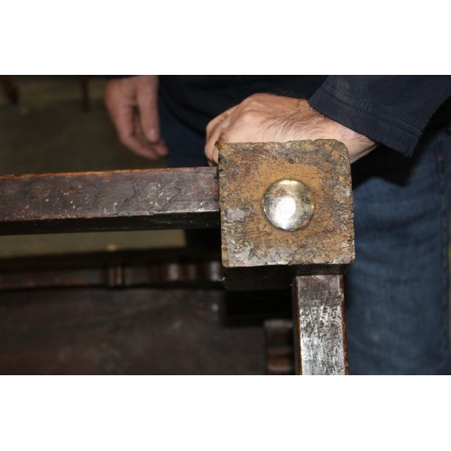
Is the square wooden block's width bigger than 1 inch? Yes
Looking at this photo, what's the depth of the round metal bolt head in inches? 18.5 inches
What's the actual width across the round metal bolt head in inches? 1.1 inches
How far back from the lens is the square wooden block in inches? 18.6 inches
